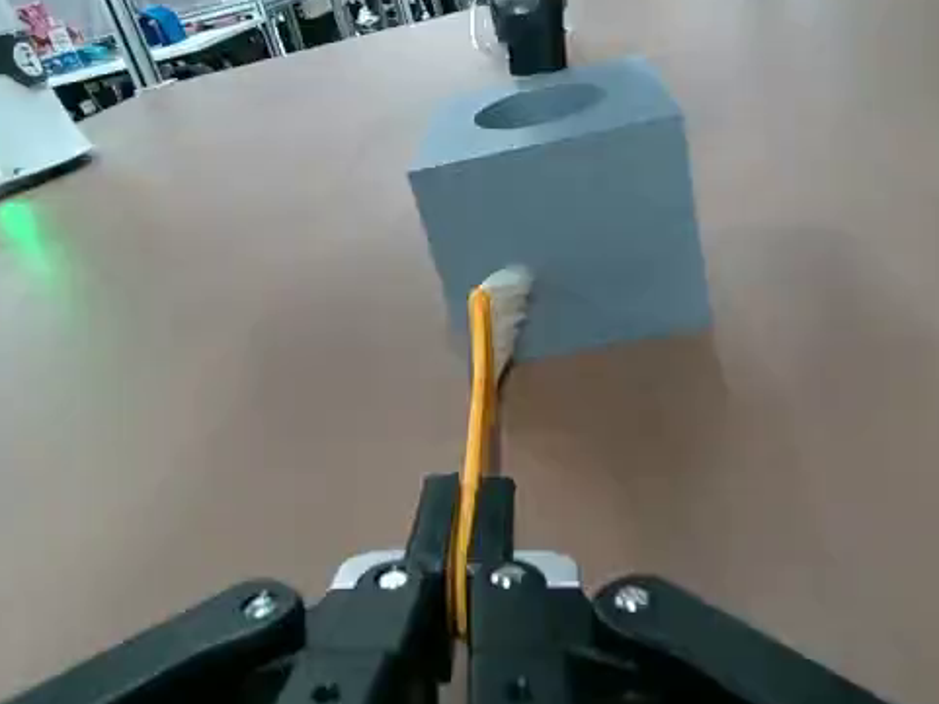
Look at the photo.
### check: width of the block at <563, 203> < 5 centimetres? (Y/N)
N

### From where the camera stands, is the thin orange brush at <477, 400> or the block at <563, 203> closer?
thin orange brush

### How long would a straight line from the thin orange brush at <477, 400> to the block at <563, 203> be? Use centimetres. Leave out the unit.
9.9

